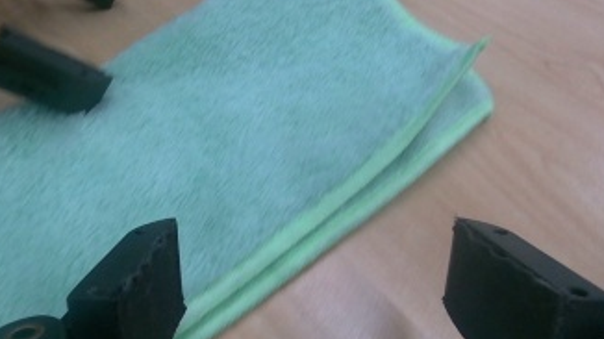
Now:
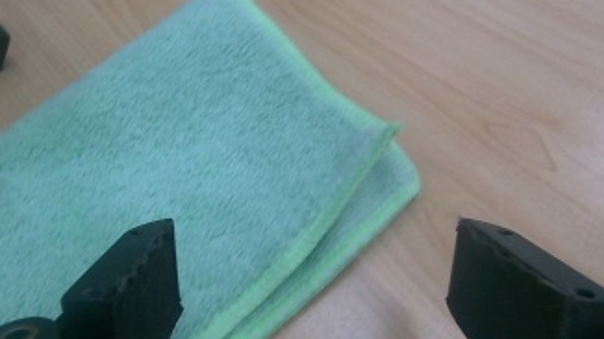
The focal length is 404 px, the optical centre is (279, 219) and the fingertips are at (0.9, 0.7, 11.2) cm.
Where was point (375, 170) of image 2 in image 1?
[457, 87]
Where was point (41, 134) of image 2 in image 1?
[160, 52]
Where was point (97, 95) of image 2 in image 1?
[210, 20]
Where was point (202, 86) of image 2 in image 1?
[302, 16]
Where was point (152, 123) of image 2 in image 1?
[258, 46]
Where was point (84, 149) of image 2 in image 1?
[197, 65]
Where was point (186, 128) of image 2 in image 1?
[287, 52]
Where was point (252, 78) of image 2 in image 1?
[347, 11]
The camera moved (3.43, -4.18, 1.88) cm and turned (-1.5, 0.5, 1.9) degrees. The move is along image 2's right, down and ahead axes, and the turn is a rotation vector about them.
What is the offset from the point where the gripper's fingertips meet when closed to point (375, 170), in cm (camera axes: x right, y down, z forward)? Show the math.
Same point in image 1: (457, 87)
Lens distortion: small
With the camera's turn undone = (457, 87) rotated by (1.5, -0.5, -1.9) degrees = (450, 70)
Disparity in y = 70 - 170 = -100 px
Pixels from centre = 70 - 219 = -149 px
Depth = (focal length * move down - pixels from centre * move ahead) / disparity = (404 * (-4.18) - (-149) * 1.88) / (-100) = (-1688.72 - (-280.12)) / (-100) = -1408.6 / (-100) = 14.1 cm
Right of the camera = (x - centre x) * depth / focal length = (375 - 279) * 14.1 / 404 = 3.4 cm
Down from the camera = (y - centre y) * depth / focal length = (170 - 219) * 14.1 / 404 = -1.7 cm
Offset = (right, down, depth) - fingertips = (3.4, -1.7, 14.1) - (0.9, 0.7, 11.2) = (2.5, -2.4, 2.9) cm
Between the fingers? no
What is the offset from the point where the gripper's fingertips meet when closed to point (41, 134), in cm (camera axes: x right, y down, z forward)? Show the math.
Same point in image 1: (160, 52)
Lens distortion: small
With the camera's turn undone = (160, 52) rotated by (1.5, -0.5, -1.9) degrees = (149, 43)
Disparity in x = 149 - 41 = 108 px
Pixels from centre = 149 - 279 = -130 px
Depth = (focal length * move right - pixels from centre * move ahead) / disparity = (404 * 3.43 - (-130) * 1.88) / 108 = (1385.72 - (-244.4)) / 108 = 1630.12 / 108 = 15.1 cm
Right of the camera = (x - centre x) * depth / focal length = (41 - 279) * 15.1 / 404 = -8.9 cm
Down from the camera = (y - centre y) * depth / focal length = (134 - 219) * 15.1 / 404 = -3.2 cm
Offset = (right, down, depth) - fingertips = (-8.9, -3.2, 15.1) - (0.9, 0.7, 11.2) = (-9.8, -3.9, 3.9) cm
Between the fingers? no
